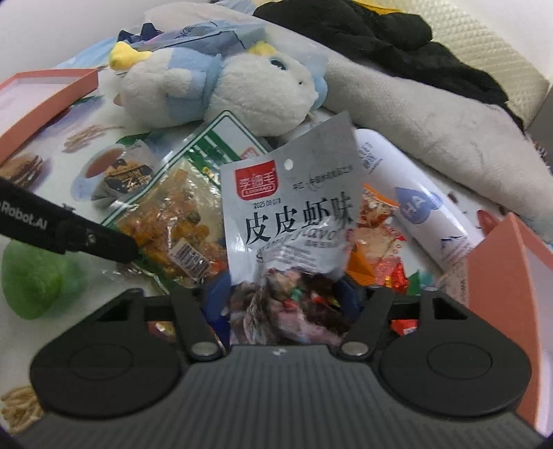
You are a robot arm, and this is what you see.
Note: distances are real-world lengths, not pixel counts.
The spot at pixel [208, 174] and the spot at pixel [277, 29] are 46cm apart.
The depth of the spot at pixel [186, 164] is 20cm.
The distance from the camera to the spot at pixel [401, 225] comes out to 27cm.
Relative to the camera, the spot at pixel [147, 275] sits at a depth of 17cm.
Seen from the camera, of the spot at pixel [277, 29] and the spot at pixel [208, 174] the further one is the spot at pixel [277, 29].
